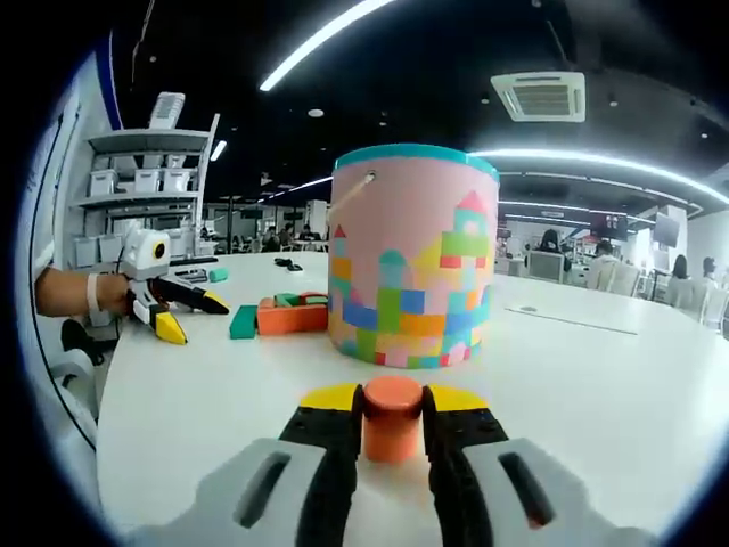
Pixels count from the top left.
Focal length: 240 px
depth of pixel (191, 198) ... 1.50 metres
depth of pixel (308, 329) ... 0.28 metres
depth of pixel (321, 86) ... 2.11 metres
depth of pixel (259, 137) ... 3.21 metres
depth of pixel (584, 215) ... 4.05 metres
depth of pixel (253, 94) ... 2.02 metres
